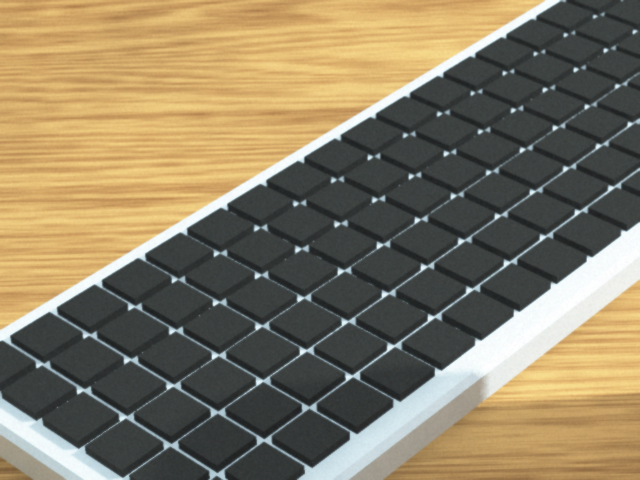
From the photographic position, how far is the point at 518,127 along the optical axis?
67.2cm

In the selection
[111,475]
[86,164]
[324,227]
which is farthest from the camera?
[86,164]

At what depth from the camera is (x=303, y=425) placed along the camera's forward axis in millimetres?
545

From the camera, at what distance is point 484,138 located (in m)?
0.67

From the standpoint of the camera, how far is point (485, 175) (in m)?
0.65

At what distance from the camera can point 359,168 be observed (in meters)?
0.66

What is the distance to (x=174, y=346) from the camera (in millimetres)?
577

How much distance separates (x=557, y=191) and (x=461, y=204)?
0.110 ft

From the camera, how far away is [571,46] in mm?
718

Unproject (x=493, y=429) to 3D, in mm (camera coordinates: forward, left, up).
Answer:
(566, -52, -57)

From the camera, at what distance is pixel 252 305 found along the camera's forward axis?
592 mm

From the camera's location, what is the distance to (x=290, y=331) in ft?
1.91

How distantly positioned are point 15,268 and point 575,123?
0.20m

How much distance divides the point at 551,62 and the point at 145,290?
0.20 metres

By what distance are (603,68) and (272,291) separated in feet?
0.59

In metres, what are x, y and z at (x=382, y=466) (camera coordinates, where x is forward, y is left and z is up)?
(0.544, -0.018, -0.065)

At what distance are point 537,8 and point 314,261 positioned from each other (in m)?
0.19

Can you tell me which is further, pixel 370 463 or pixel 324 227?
pixel 324 227

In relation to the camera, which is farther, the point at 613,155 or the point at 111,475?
the point at 613,155

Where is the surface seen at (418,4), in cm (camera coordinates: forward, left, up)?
(78.6, -4.1, 9.8)

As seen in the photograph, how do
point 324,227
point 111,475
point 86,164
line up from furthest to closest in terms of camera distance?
point 86,164 > point 324,227 > point 111,475

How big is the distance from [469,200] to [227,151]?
0.352ft
